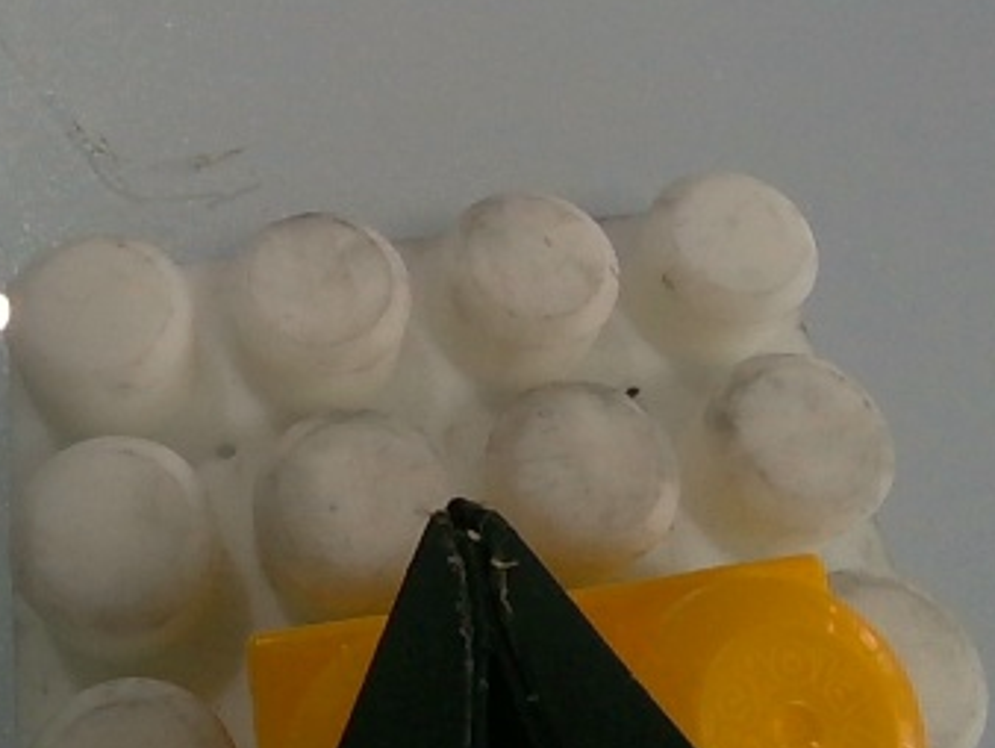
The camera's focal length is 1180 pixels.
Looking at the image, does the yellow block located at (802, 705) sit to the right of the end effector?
yep
